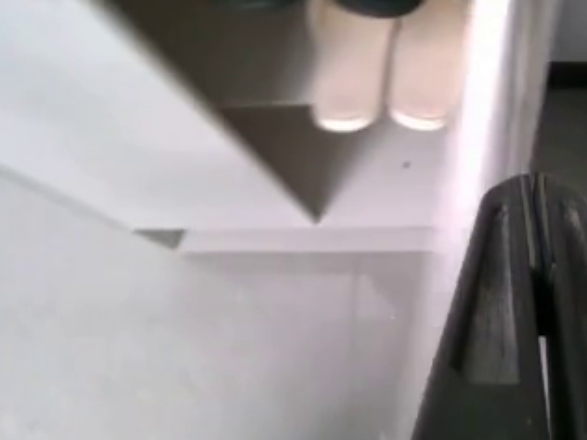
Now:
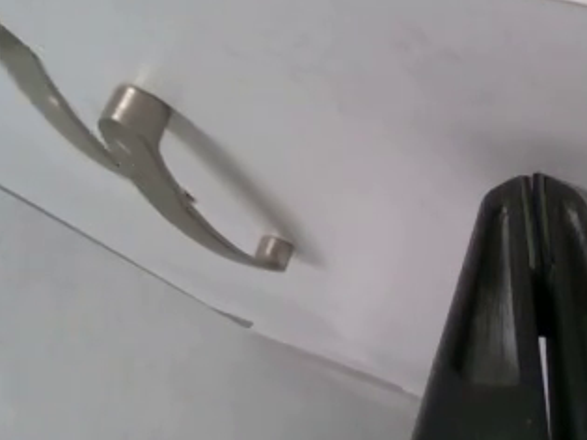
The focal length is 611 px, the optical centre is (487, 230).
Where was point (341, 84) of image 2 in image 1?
out of view
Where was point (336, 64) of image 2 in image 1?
out of view
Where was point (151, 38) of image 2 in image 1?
out of view
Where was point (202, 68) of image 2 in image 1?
out of view
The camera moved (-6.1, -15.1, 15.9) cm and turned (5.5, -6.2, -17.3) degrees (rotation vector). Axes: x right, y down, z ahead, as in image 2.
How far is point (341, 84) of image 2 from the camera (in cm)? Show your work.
In image 1: out of view, so can't triangulate
Depth ≈ 17.8 cm
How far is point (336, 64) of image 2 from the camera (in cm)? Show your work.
In image 1: out of view, so can't triangulate
Depth ≈ 16.9 cm
